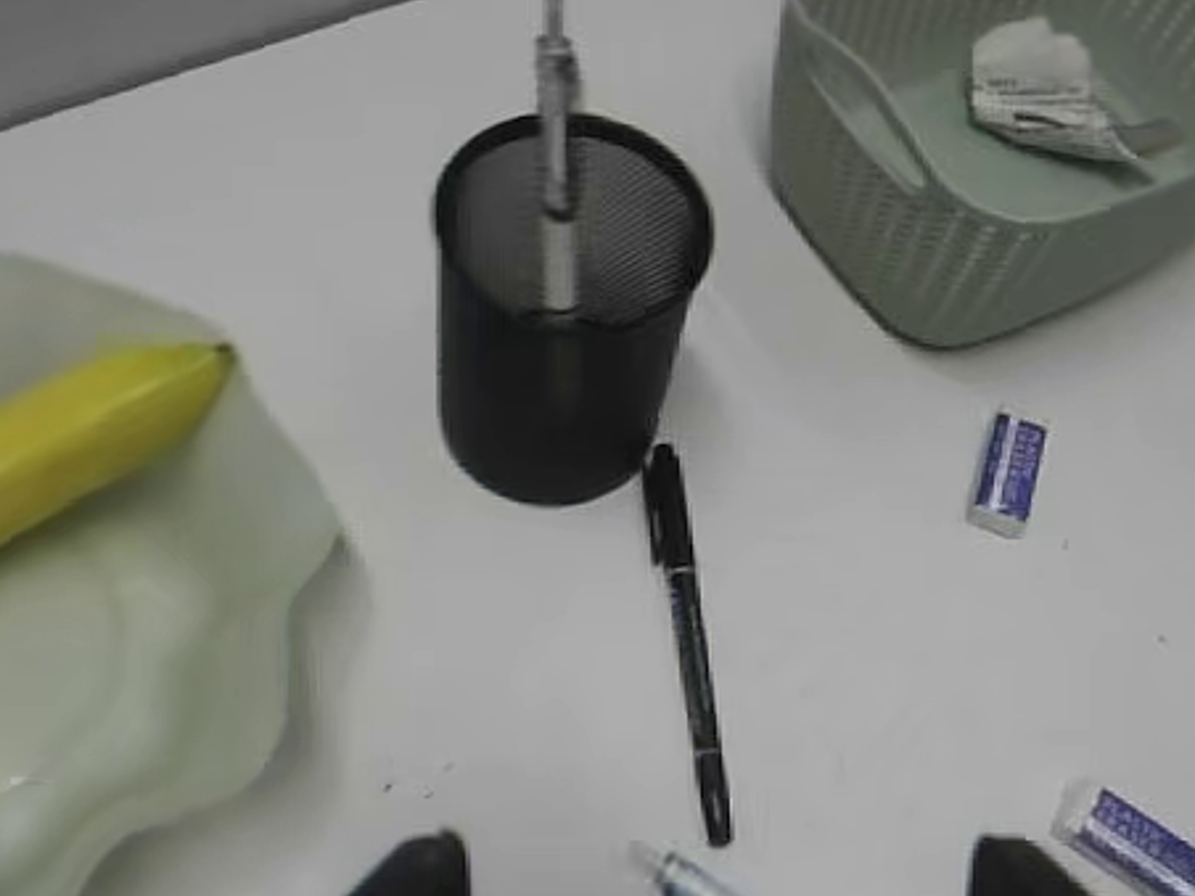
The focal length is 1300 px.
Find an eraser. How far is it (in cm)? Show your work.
Position in the image: (1095, 825)
Edges: (1118, 874), (1152, 821)
Apparent size = √((1152 − 1118)² + (874 − 821)²) = 63 px
Real size ≈ 1.9 cm
Depth = focal length × real size ÷ apparent size = 1300 × 1.9 ÷ 63 = 39.2 cm
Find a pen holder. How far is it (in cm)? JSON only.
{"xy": [548, 392], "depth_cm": 36.9}
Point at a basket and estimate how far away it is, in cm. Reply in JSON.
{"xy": [961, 233], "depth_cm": 40.3}
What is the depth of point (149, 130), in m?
0.473
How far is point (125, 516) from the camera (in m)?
0.398
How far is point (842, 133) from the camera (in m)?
0.425
